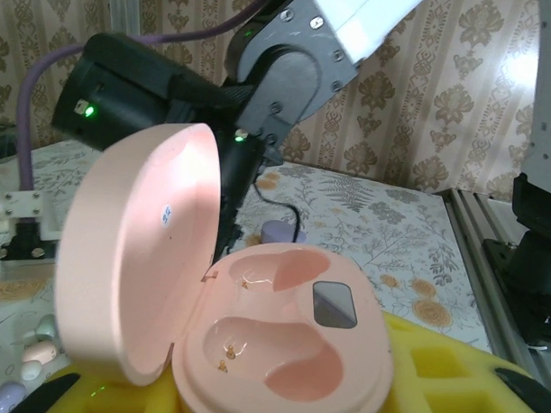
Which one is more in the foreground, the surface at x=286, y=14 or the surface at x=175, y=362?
the surface at x=175, y=362

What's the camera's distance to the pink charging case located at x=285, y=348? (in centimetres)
6.7 centimeters

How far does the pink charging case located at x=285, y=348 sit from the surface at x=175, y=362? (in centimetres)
2.0 centimeters

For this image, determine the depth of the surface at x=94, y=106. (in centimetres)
19.2 centimeters

